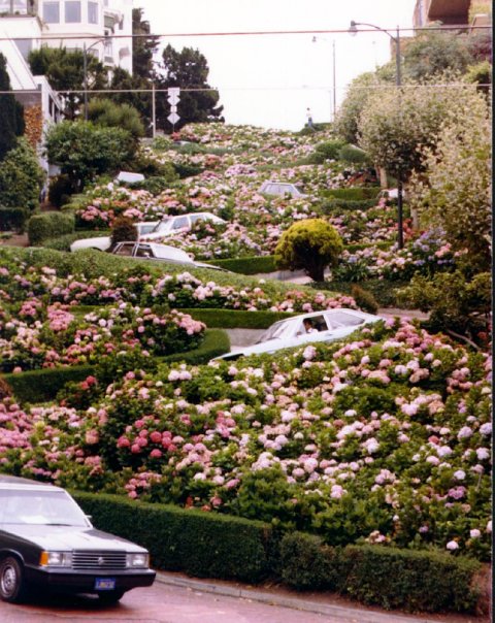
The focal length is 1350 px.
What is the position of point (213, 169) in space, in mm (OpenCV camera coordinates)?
(-1760, -7445, 71062)

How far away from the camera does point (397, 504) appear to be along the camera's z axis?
16.6 metres

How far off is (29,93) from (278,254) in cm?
3007

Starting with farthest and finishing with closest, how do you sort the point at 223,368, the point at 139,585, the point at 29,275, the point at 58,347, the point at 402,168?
the point at 402,168, the point at 29,275, the point at 58,347, the point at 223,368, the point at 139,585

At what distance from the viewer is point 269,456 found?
18.4m

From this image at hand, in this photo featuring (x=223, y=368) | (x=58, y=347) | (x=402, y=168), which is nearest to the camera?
(x=223, y=368)

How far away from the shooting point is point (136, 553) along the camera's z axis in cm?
1379

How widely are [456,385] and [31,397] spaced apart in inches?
335

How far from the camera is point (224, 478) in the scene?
1817cm

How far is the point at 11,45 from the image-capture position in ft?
221

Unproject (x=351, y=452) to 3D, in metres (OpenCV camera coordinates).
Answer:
(1.43, 1.94, 18.64)

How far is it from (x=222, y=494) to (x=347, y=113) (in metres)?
49.9

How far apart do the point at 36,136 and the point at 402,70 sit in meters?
18.1

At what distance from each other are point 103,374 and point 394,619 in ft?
33.4

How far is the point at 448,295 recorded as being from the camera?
2441cm

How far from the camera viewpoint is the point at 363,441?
1925 cm

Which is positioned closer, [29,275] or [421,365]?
[421,365]

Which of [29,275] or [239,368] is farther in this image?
[29,275]

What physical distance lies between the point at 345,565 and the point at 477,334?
9.87m

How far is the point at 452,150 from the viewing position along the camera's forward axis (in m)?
28.0

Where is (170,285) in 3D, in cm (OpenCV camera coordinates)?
(-183, -63, 3228)

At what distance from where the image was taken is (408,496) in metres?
16.4

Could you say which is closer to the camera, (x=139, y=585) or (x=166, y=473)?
(x=139, y=585)
